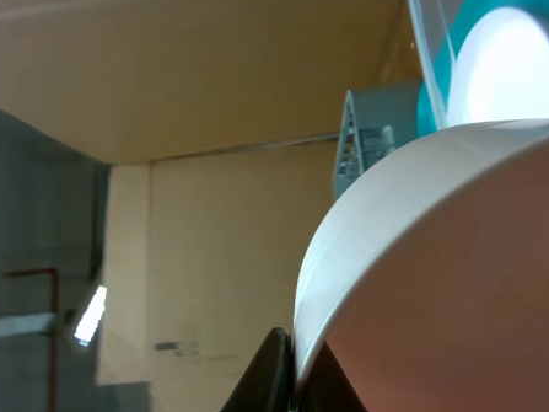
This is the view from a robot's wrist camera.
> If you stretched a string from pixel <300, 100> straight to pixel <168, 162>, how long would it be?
0.528 m
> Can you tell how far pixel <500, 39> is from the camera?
0.300 m
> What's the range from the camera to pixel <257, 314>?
1.140 m
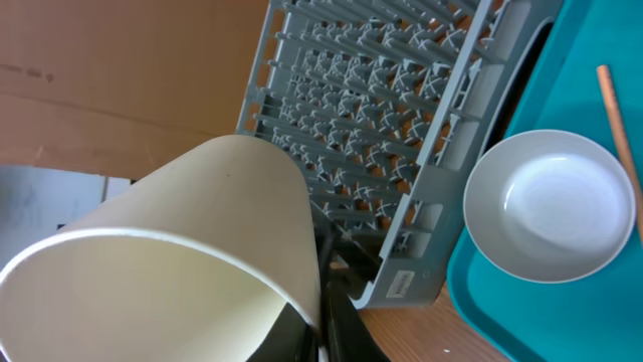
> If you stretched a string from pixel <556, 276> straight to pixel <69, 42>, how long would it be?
0.843 m
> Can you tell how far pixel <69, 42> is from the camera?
0.632 m
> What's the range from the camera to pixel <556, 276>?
0.245 m
